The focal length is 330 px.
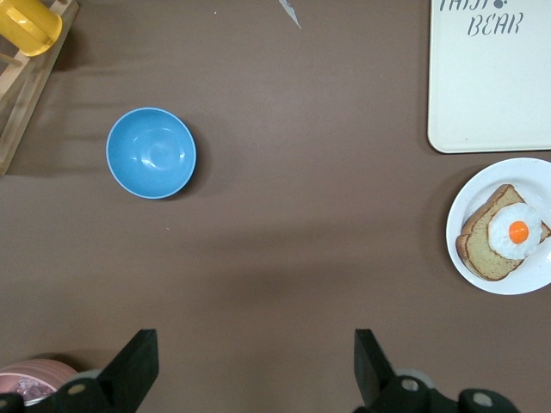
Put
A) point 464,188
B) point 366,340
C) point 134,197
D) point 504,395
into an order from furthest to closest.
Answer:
point 504,395 > point 134,197 > point 464,188 > point 366,340

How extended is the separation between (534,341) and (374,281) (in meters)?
0.306

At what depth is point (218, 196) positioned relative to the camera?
0.554 metres

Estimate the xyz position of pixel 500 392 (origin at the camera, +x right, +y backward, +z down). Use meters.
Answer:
(0.400, -0.595, 0.329)

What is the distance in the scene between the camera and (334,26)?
1.689 ft

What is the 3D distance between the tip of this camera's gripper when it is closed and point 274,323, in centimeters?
44.0

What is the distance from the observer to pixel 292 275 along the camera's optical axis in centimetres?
57.1

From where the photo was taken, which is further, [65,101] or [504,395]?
[504,395]

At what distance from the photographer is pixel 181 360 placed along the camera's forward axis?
0.596 metres

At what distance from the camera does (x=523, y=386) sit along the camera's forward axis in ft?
1.951

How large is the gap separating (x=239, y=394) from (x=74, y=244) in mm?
395

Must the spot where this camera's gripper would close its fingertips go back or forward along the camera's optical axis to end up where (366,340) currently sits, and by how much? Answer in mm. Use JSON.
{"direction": "back", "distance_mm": 30}

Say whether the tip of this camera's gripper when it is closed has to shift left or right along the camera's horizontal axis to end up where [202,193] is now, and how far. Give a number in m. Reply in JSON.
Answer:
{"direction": "left", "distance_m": 0.115}

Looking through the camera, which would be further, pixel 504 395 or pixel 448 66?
pixel 504 395

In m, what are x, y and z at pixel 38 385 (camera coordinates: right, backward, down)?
(-0.395, -0.545, 0.289)

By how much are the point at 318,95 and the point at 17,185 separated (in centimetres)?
52.3

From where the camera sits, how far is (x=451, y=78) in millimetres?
523

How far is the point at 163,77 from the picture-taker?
52.8cm

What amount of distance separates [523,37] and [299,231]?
46.1 centimetres

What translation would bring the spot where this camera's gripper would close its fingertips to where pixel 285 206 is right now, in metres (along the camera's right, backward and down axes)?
(0.022, -0.391, -0.068)

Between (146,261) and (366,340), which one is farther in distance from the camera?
(146,261)

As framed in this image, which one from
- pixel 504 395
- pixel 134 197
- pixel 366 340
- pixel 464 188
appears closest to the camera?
pixel 366 340

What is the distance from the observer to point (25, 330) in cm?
59.2

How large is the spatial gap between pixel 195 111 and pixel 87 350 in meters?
0.466

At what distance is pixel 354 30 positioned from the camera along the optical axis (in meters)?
0.515

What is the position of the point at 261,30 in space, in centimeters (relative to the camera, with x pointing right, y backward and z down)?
(-2.6, -51.7, -28.0)

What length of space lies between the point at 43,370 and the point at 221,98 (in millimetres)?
526
